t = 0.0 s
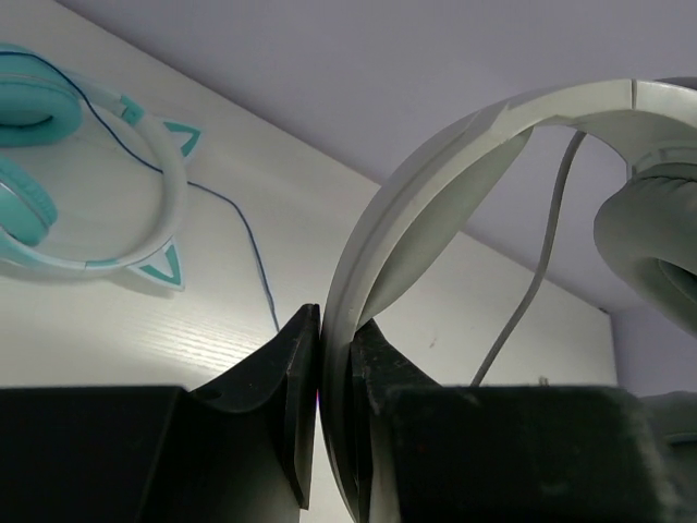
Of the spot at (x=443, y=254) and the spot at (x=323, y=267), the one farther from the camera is the spot at (x=443, y=254).
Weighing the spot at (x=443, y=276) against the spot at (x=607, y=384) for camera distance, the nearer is the spot at (x=443, y=276).
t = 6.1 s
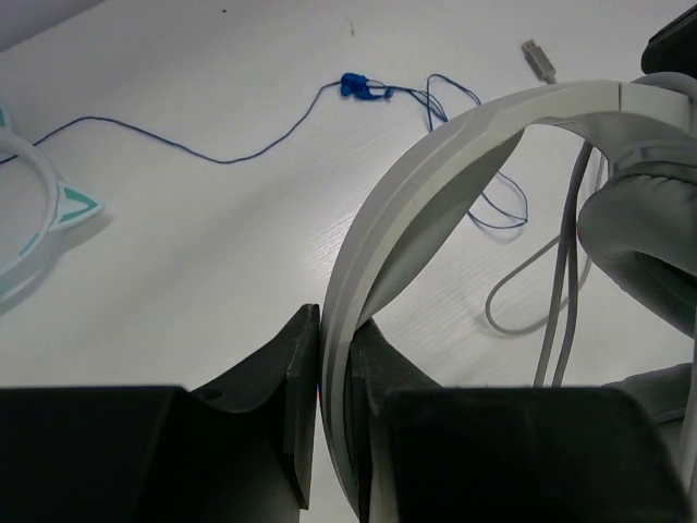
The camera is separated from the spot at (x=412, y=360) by 39 centimetres.
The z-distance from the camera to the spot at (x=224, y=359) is 38 centimetres.
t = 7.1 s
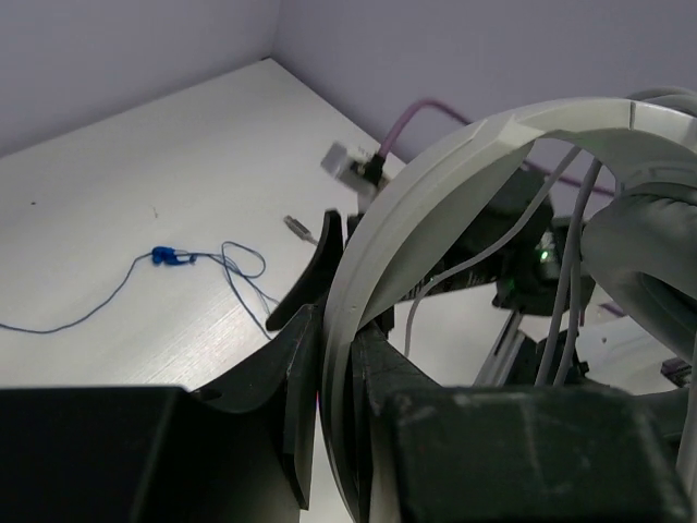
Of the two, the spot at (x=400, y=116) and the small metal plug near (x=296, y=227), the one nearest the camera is the small metal plug near (x=296, y=227).
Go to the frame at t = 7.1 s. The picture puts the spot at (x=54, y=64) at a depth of 55 centimetres.
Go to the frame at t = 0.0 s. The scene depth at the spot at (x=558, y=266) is 72 centimetres.
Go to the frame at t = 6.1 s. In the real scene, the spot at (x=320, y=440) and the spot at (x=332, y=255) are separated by 17 centimetres, point to point.
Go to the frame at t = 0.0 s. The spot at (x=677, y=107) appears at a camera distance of 11 centimetres.
